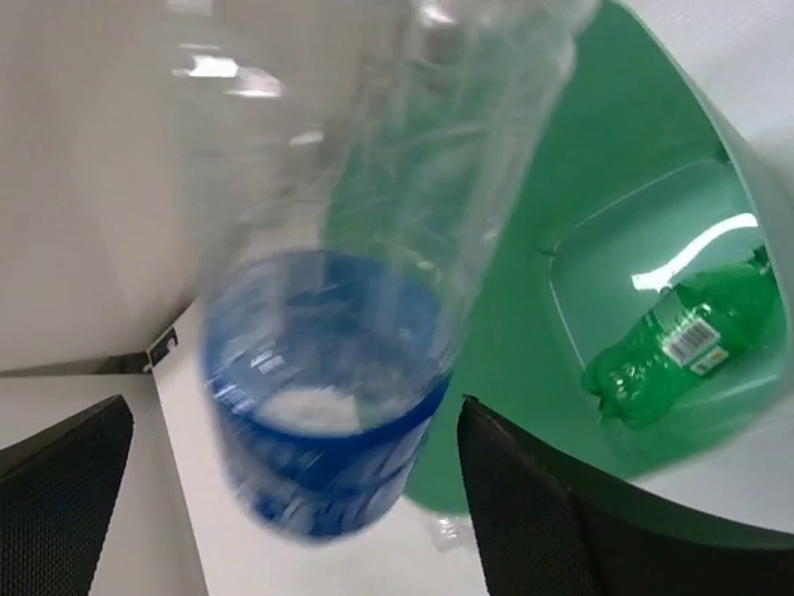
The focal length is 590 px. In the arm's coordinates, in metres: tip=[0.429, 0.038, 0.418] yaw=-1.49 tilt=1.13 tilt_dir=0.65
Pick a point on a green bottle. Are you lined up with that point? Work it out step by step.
Green bottle: at (706, 321)
Spot straight below the gripper: (709, 361)
Error right in the image ~ 0.000 m
Error up in the image ~ 0.027 m
Image right, in the arm's axes = (cos(yaw), sin(yaw)) = (cos(-1.49), sin(-1.49)) = (0.081, -0.997)
Image up, in the arm's axes = (-sin(yaw), cos(yaw)) = (0.997, 0.081)
Move = error right * image right + error up * image up = 0.000 * (0.081, -0.997) + 0.027 * (0.997, 0.081) = (0.027, 0.002) m
New position = tip + move = (0.429, 0.038) + (0.027, 0.002) = (0.456, 0.040) m
Distance to move = sqrt(0.027**2 + 0.002**2) = 0.027 m
Lined up (within 0.02 m)? 0.027 >= 0.02, so no
